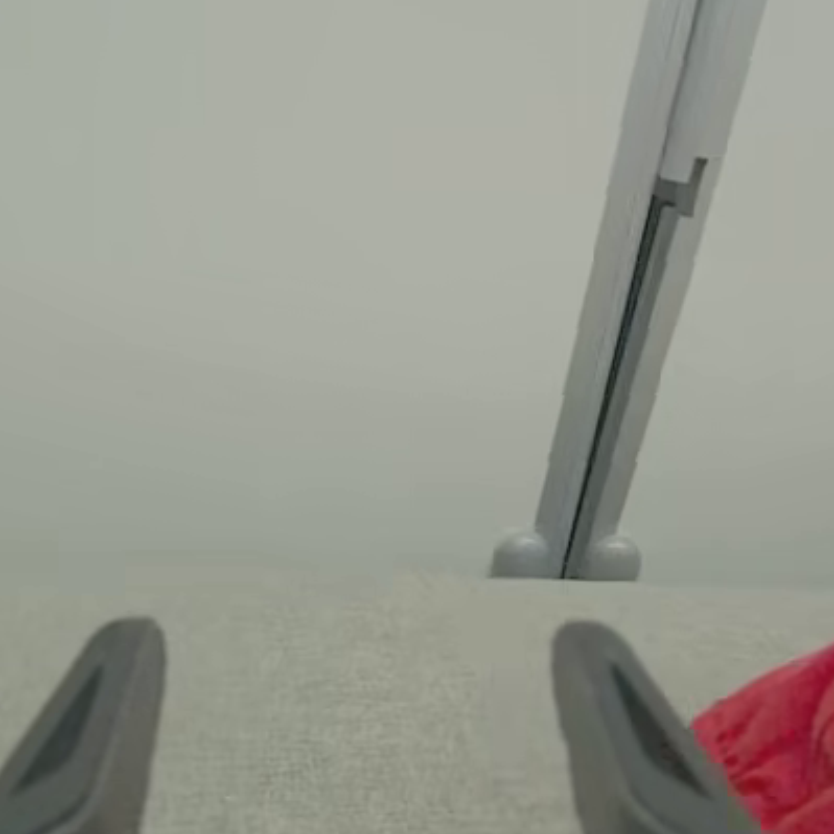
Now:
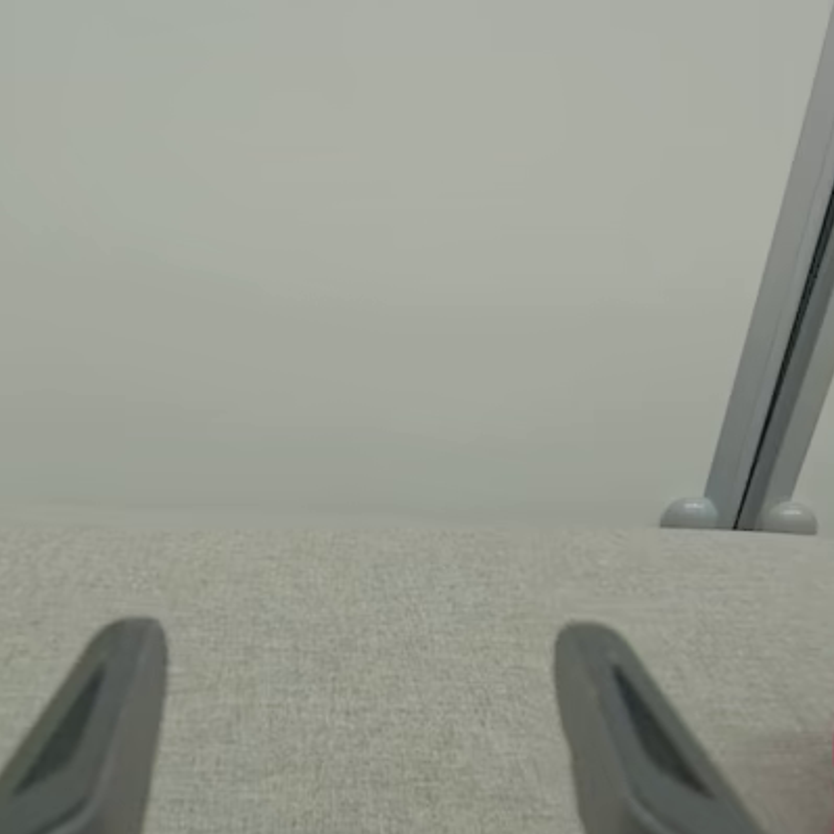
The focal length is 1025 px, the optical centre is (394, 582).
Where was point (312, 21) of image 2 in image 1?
[123, 72]
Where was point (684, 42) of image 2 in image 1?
[493, 100]
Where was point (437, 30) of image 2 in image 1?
[250, 83]
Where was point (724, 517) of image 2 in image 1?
[554, 554]
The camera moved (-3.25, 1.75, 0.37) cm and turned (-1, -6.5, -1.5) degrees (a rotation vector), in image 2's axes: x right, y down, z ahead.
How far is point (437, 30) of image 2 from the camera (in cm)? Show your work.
In image 1: (250, 83)
Lens distortion: small
Without the rotation = (250, 83) rotated by (1, 6.5, 1.5) degrees = (380, 63)
Shift in x = 380 - 437 = -57 px
Pixels from centre = 380 - 394 = -14 px
Depth = (focal length · move right - pixels from centre · move ahead) / shift = (1025 · (-3.25) - (-14) · 0.37) / (-57) = (-3331.25 - (-5.18)) / (-57) = -3326.07 / (-57) = 58.4 cm
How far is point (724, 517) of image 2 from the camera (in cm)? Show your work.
In image 1: (554, 554)
Lens distortion: small
Without the rotation = (554, 554) rotated by (1, 6.5, 1.5) degrees = (677, 541)
Shift in x = 677 - 724 = -47 px
Pixels from centre = 677 - 394 = 283 px
Depth = (focal length · move right - pixels from centre · move ahead) / shift = (1025 · (-3.25) - 283 · 0.37) / (-47) = (-3331.25 - 104.71) / (-47) = -3435.96 / (-47) = 73.1 cm
